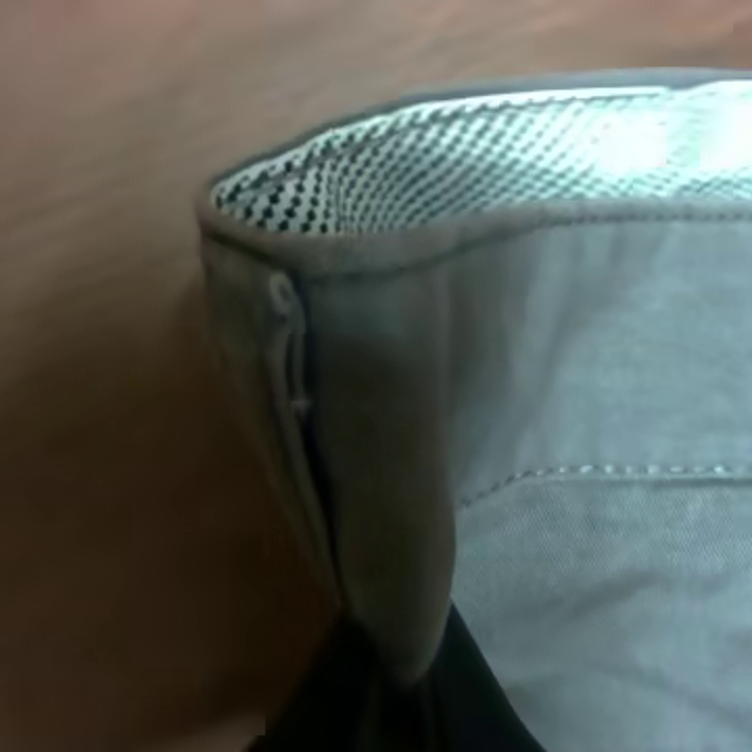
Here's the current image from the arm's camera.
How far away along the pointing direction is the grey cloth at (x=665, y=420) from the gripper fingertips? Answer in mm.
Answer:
21mm
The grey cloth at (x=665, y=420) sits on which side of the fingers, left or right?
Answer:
Right
